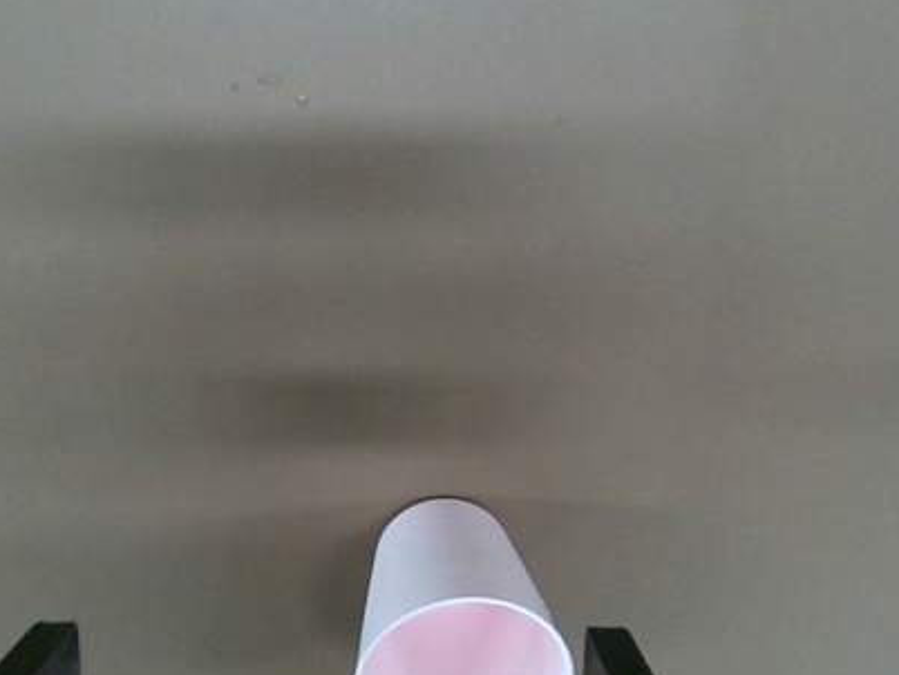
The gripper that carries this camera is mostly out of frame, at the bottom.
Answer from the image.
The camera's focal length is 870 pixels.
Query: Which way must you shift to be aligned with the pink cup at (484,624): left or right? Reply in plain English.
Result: I'd say right.
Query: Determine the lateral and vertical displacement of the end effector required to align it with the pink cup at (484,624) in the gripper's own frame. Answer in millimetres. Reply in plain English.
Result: Move the gripper 50 mm to the right and 83 mm down.
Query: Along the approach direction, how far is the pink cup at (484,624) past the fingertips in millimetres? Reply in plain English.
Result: Still 194 mm.
